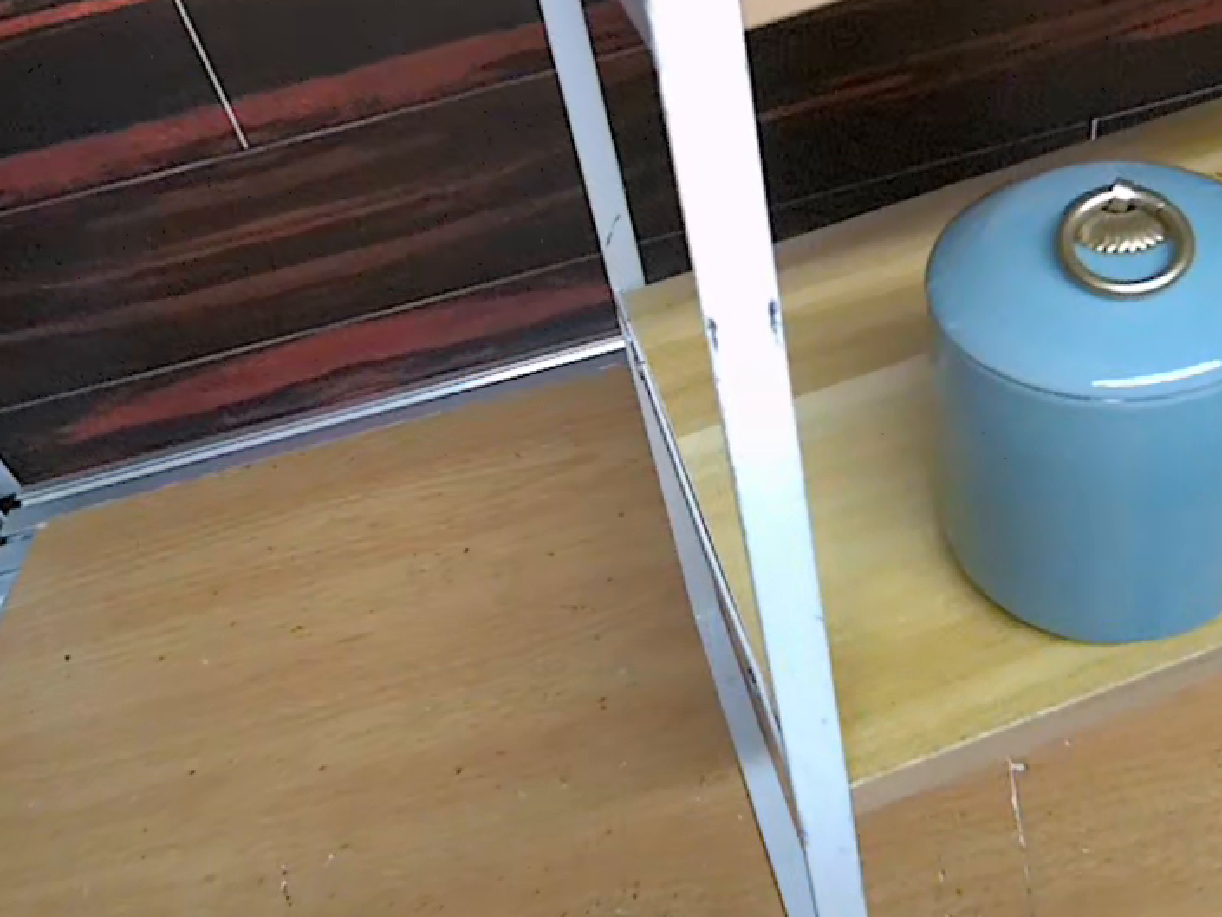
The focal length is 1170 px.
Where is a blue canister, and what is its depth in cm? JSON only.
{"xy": [1122, 288], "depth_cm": 21.6}
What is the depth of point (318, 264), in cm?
62.0
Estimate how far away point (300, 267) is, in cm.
62.0
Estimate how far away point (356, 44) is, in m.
0.554
